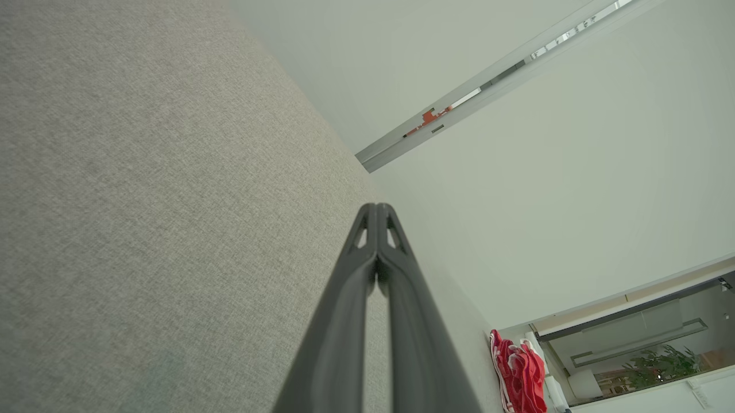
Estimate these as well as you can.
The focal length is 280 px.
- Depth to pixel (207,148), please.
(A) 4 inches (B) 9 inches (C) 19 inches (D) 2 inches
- (B)
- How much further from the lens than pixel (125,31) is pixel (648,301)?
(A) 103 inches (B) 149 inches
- (A)
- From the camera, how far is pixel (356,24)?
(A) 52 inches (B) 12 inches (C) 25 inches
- (C)
